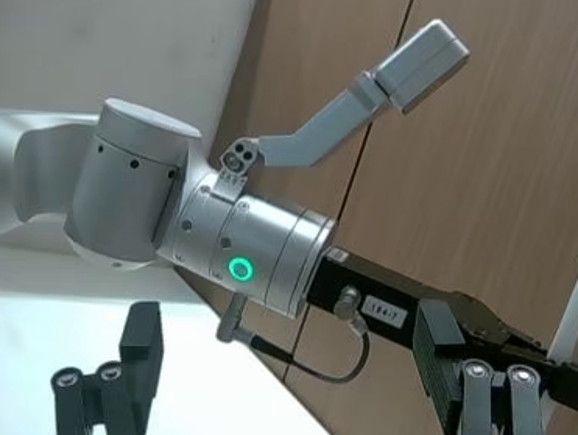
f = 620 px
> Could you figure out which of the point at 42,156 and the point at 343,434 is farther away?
the point at 343,434
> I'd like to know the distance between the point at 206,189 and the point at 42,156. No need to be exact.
10 centimeters
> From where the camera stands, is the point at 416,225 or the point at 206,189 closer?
the point at 206,189
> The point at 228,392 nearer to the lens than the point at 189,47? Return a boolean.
true
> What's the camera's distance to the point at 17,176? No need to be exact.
34 centimeters
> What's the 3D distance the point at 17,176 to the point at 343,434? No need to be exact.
47 centimeters
